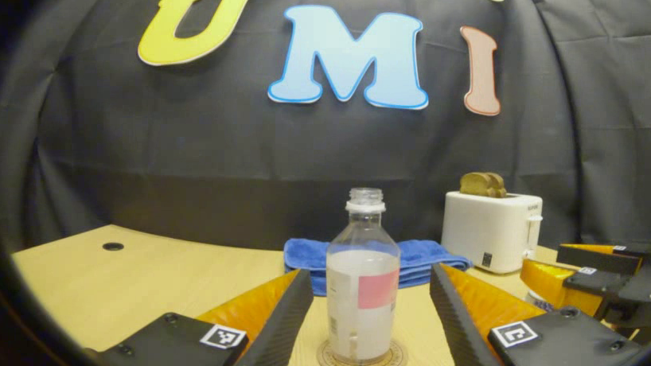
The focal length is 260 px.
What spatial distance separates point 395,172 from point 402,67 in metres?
0.29

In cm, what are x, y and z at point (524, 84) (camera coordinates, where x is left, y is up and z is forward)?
(-61.0, 34.1, 55.4)

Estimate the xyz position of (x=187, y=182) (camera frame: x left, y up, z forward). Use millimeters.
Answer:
(332, -6, 544)

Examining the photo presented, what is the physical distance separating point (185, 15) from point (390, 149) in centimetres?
73.4

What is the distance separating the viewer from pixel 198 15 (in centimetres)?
49.9

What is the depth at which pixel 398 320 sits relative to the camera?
278 millimetres

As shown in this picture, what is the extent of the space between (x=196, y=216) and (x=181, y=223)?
0.06m

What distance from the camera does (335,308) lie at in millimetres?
192

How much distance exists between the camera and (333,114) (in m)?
0.54

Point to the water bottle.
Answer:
(362, 284)

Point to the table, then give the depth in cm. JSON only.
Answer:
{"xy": [173, 276], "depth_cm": 36.5}

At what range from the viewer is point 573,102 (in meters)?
0.48

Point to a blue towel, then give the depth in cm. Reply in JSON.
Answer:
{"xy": [428, 259], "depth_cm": 42.2}

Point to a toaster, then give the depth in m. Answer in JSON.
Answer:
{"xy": [492, 229], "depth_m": 0.387}

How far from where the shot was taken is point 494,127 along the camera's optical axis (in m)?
0.56

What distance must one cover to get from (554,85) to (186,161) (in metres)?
1.15

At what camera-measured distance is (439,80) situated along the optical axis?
1.789ft

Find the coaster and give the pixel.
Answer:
(362, 361)

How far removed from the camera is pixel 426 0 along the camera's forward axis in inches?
20.61
